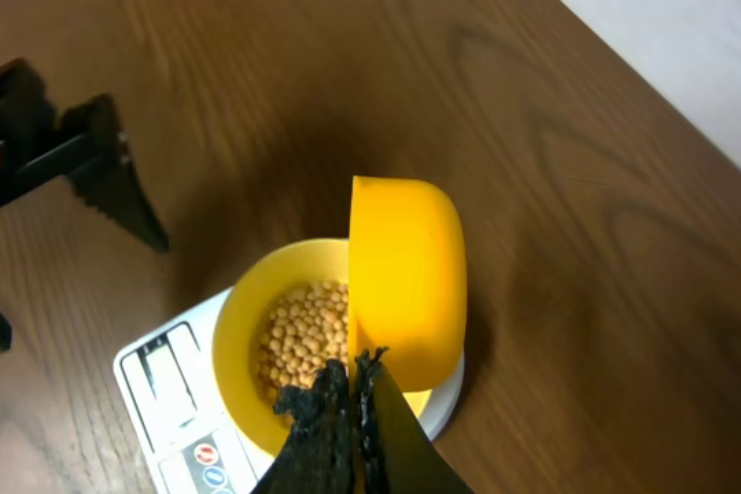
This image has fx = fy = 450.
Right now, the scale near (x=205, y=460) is 22.5 centimeters from the gripper tips.
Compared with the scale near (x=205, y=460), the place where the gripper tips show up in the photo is higher.
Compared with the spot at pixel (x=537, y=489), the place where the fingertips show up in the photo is higher.
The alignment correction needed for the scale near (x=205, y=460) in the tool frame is 8.6 centimeters to the left and 16.7 centimeters down.
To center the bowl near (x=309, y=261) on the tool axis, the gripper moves 1.9 centimeters to the left and 4.7 centimeters down.
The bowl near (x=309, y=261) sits 17.1 centimeters from the gripper's fingertips.
